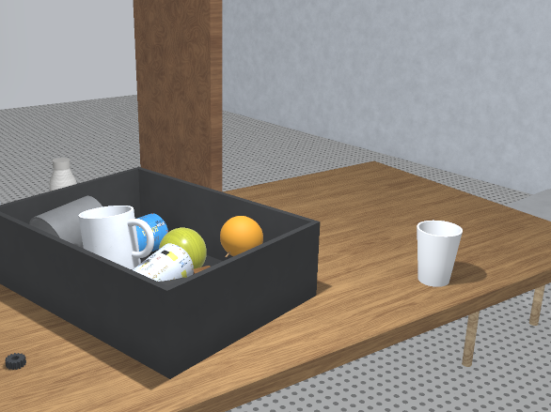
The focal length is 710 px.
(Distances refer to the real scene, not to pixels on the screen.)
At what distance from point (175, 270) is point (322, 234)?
392 mm

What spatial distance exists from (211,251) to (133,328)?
0.328 metres

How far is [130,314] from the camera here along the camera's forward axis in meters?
0.868

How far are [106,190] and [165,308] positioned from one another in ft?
1.456

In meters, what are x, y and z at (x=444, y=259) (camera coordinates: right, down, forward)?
(0.257, 0.082, 1.087)

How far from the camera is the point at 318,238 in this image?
103.5cm

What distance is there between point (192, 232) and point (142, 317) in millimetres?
262

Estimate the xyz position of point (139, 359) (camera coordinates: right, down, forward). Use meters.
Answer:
(-0.171, 0.194, 0.880)

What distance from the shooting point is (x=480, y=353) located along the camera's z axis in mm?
2153

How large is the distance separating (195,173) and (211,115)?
0.738 feet

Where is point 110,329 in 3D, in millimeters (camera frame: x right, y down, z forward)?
(-214, 161, 906)

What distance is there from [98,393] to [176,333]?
11.4 cm

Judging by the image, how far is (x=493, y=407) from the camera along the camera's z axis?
1896mm

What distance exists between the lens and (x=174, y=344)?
0.840 meters

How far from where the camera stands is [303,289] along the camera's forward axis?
1.036 meters

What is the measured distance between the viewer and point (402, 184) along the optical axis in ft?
5.220

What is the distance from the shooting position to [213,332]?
894 millimetres

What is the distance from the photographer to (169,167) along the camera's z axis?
236.0 centimetres
